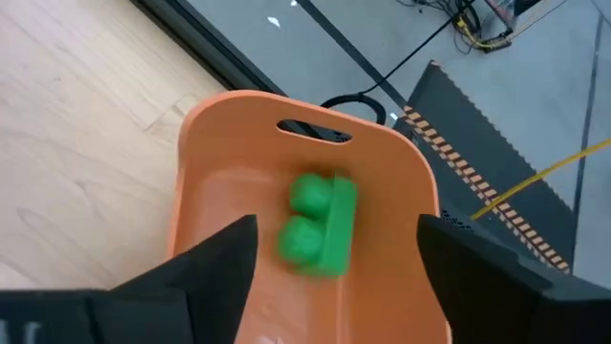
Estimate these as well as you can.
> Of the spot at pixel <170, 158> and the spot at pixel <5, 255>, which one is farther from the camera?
The spot at pixel <170, 158>.
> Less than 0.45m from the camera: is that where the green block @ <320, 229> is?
Yes.
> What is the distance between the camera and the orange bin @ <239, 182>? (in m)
0.204m.
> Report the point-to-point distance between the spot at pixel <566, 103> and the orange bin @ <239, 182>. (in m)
3.372m.
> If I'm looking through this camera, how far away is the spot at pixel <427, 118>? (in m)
1.666m.
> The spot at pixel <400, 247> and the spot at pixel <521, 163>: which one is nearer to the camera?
The spot at pixel <400, 247>.
